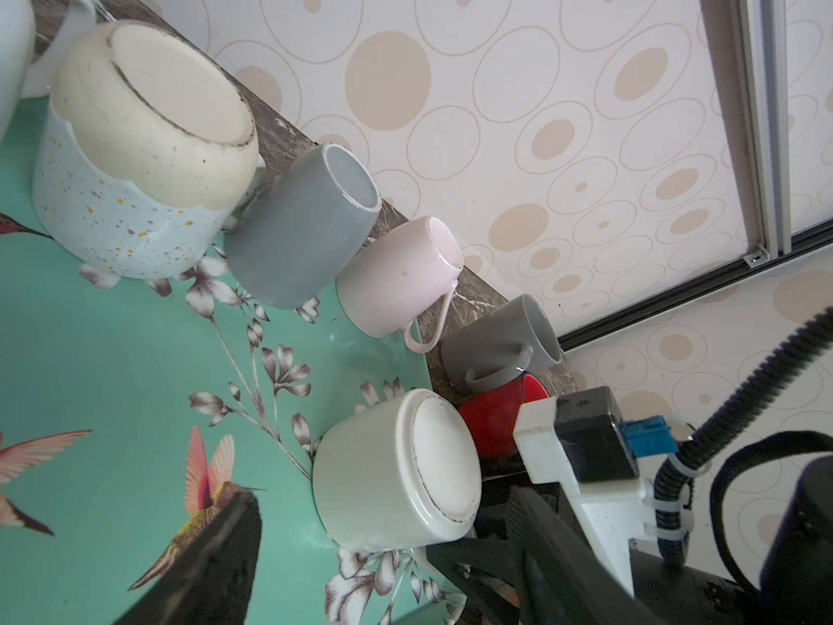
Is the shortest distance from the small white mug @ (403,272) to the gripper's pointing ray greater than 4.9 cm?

No

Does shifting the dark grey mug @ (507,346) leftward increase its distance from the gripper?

No

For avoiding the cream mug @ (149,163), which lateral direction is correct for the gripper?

Right

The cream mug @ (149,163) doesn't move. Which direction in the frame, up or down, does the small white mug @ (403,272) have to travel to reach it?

Up

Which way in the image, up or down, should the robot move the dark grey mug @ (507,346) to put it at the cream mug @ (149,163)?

Up

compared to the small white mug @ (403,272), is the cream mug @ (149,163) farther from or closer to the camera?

Closer

